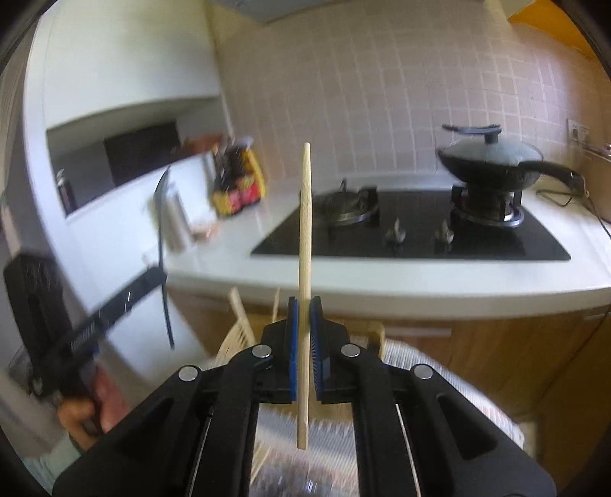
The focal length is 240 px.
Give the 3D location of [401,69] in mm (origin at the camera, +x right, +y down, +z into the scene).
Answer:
(330, -612, 576)

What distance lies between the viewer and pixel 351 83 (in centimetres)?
66.8

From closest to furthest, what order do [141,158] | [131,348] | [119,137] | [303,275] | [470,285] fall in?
[303,275]
[470,285]
[131,348]
[119,137]
[141,158]

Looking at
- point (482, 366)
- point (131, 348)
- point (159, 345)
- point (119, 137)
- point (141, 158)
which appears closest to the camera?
point (482, 366)

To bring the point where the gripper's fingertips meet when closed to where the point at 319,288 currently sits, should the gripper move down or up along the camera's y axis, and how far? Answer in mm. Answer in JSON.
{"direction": "down", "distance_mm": 28}

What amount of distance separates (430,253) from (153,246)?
0.731m

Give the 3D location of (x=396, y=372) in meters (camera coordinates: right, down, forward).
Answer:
(0.032, 0.043, 0.069)

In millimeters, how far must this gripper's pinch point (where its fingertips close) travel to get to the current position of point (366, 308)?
258

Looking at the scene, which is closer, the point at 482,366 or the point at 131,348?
the point at 482,366

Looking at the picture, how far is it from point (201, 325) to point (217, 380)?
706 mm

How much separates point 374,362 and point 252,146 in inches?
40.23

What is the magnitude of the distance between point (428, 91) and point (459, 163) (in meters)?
0.399

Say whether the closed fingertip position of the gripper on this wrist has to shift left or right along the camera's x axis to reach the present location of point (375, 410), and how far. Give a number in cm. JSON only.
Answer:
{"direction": "right", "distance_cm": 1.8}

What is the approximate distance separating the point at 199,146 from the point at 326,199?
0.566m

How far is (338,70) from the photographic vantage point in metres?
0.655

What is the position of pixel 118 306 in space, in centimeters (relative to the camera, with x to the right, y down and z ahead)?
(-13.8, 4.3, 13.0)

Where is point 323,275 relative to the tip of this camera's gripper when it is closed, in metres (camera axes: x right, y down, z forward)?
(0.032, 0.009, 0.276)

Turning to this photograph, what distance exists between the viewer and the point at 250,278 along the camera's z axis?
44.7 cm

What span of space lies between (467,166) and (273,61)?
0.794m

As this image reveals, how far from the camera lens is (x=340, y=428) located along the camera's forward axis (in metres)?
0.257

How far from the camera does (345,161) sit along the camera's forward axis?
83.7cm

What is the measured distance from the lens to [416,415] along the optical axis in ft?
0.170

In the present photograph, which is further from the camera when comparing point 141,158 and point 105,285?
point 141,158

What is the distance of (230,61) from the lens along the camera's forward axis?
74.2 cm

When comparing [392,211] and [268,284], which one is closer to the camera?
[268,284]

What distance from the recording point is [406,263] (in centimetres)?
38.0

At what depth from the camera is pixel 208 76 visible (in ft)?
2.410
